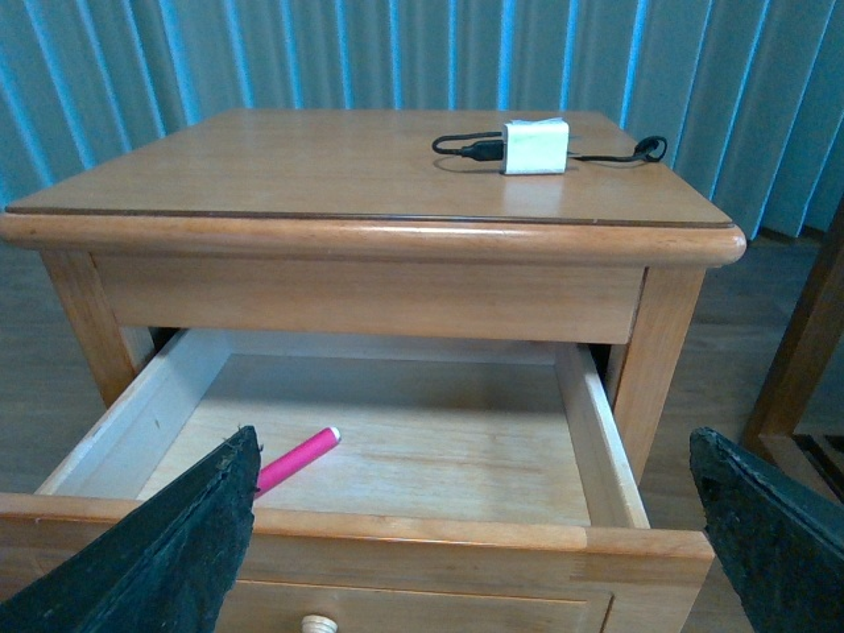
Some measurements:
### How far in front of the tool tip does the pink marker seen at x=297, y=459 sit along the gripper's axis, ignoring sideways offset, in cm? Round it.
roughly 23cm

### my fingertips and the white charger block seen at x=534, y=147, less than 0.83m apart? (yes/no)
yes

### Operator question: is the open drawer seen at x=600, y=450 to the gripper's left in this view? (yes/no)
no

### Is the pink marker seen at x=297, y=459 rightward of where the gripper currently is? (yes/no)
no

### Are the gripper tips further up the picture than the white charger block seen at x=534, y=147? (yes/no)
no

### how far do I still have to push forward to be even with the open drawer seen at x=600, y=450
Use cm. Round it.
roughly 19cm

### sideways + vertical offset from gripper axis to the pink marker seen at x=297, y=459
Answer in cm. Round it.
left by 11cm, down by 23cm

